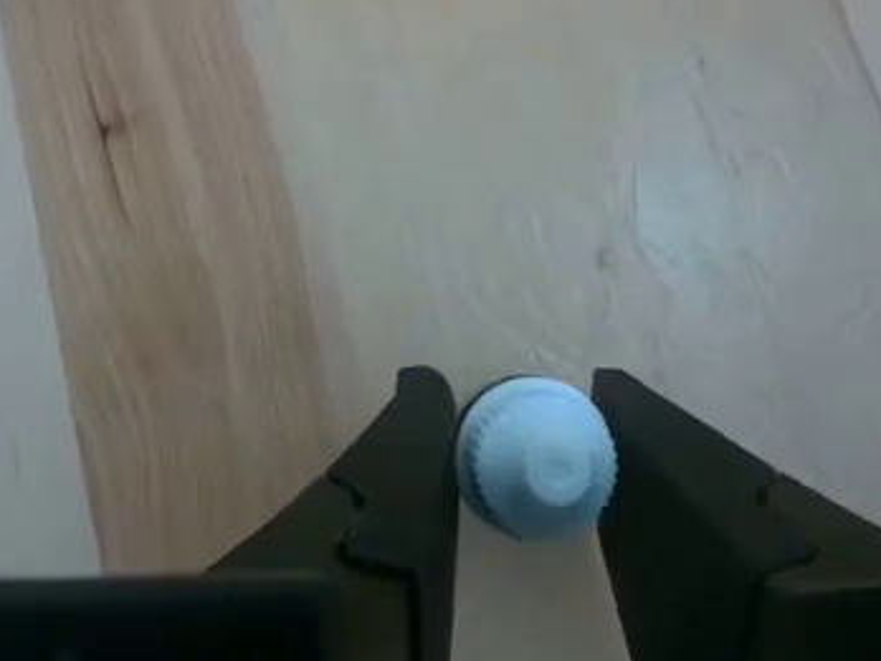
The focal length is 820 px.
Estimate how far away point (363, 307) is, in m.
0.124
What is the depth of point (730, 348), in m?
0.122
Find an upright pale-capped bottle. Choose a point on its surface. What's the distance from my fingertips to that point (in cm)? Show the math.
Where the fingertips would meet: pixel (522, 397), depth ≈ 10.9 cm
Upright pale-capped bottle: pixel (535, 459), depth ≈ 7.9 cm
Forward = object depth − fingertip depth = 7.9 − 10.9 = -3.0 cm
Right of the fingertips ≈ -0.2 cm
Down from the fingertips ≈ 0.1 cm
Total distance = √(forward² + right² + down²) = √((-3.0)² + (-0.2)² + 0.1²) = 3.0 cm
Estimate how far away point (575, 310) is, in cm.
12.3
